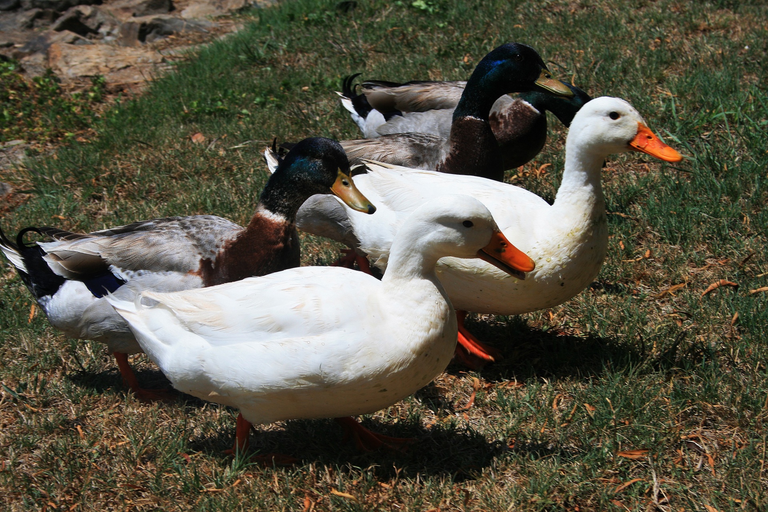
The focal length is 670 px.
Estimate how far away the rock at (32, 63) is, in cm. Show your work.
Edges: (21, 67), (47, 58)
Real span ≈ 30.9 cm
Apparent span = √((47 - 21)² + (67 - 58)²) = 28 px
Depth = focal length × real span / apparent span = 670 × 30.9 / 28 = 739.4 cm
